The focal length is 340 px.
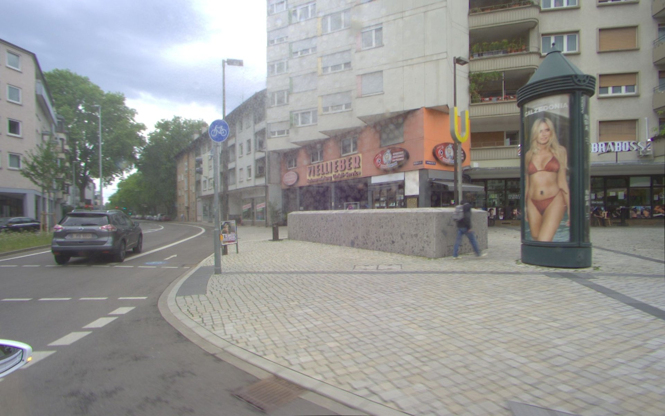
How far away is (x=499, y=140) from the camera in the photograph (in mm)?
23767

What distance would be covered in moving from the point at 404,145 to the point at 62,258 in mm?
17035

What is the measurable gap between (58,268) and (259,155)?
87.4 feet

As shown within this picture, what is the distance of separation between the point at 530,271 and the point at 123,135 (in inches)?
2921

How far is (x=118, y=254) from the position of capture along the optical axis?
11.0m

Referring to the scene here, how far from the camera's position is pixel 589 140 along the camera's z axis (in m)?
8.11

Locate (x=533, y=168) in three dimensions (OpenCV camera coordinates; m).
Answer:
(5.05, -1.10, 8.55)

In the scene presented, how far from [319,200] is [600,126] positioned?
24055 mm

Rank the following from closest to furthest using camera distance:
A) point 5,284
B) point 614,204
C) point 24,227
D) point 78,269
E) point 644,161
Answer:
point 5,284 < point 78,269 < point 24,227 < point 644,161 < point 614,204

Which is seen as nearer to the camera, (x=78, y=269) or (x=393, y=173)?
(x=78, y=269)

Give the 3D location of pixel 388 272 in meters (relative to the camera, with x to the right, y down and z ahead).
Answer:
(1.37, 1.37, 8.37)

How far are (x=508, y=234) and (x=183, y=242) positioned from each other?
17.4 meters

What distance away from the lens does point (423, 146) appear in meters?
19.4

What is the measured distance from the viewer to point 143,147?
75057 mm

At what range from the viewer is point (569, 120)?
8.03 metres

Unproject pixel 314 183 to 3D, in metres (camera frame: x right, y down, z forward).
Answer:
(-1.59, -2.56, 29.04)

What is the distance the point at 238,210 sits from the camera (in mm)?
44176

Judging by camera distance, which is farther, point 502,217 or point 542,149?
point 502,217

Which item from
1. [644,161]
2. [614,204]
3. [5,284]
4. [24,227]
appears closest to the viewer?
[5,284]

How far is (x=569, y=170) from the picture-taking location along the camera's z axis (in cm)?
805

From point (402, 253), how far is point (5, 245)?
1577 centimetres

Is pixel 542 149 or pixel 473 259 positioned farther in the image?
pixel 473 259

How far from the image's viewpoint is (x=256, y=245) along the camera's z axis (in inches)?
618
